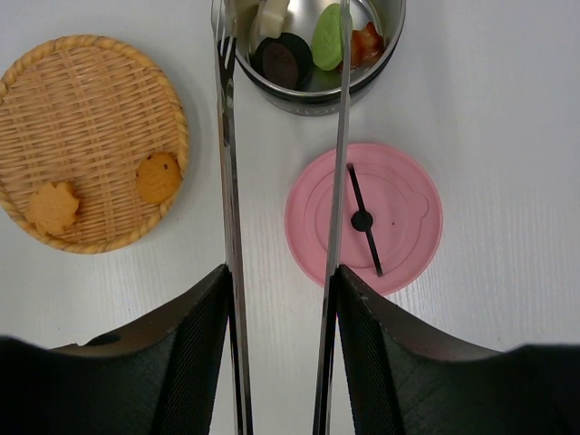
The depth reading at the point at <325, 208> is 0.280 m.
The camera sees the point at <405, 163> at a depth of 0.273 m.
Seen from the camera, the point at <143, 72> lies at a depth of 0.285 m.
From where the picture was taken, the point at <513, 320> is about 0.288 m away.
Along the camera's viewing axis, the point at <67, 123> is 0.301 m out.
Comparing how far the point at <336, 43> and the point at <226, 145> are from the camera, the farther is the point at <226, 145>.
